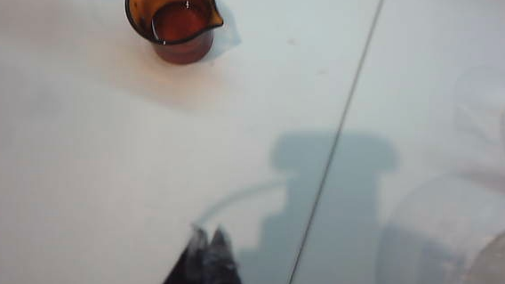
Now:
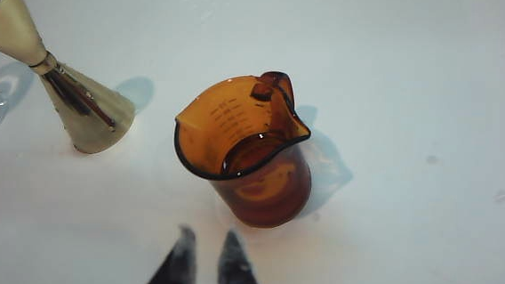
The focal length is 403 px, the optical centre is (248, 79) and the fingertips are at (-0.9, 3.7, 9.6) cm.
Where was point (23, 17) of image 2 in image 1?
out of view
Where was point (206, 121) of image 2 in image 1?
out of view
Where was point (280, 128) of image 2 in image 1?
[199, 5]
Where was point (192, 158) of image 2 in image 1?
[136, 18]
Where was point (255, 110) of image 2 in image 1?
out of view
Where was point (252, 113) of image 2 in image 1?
out of view
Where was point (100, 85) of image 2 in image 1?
out of view
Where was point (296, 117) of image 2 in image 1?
[214, 5]
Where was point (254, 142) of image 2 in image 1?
[178, 8]
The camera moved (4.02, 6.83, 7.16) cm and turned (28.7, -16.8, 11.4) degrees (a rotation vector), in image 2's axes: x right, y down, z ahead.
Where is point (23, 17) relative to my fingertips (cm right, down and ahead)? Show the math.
Match in image 1: out of view, so can't triangulate
Depth: about 23.5 cm
Right of the camera = (x - centre x) * depth / focal length = (23 - 248) * 23.5 / 403 = -13.1 cm
Down from the camera = (y - centre y) * depth / focal length = (17 - 79) * 23.5 / 403 = -3.6 cm
From the fingertips = (right, down, depth) - fingertips = (-13.1, -3.6, 23.5) - (-0.9, 3.7, 9.6) = (-12.2, -7.3, 13.9) cm
Between the fingers? no
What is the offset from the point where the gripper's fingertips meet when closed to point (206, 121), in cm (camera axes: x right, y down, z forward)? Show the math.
Match in image 1: out of view, so can't triangulate
Depth: about 21.3 cm
Right of the camera = (x - centre x) * depth / focal length = (206 - 248) * 21.3 / 403 = -2.2 cm
Down from the camera = (y - centre y) * depth / focal length = (121 - 79) * 21.3 / 403 = 2.2 cm
From the fingertips = (right, down, depth) - fingertips = (-2.2, 2.2, 21.3) - (-0.9, 3.7, 9.6) = (-1.3, -1.5, 11.7) cm
Between the fingers? no
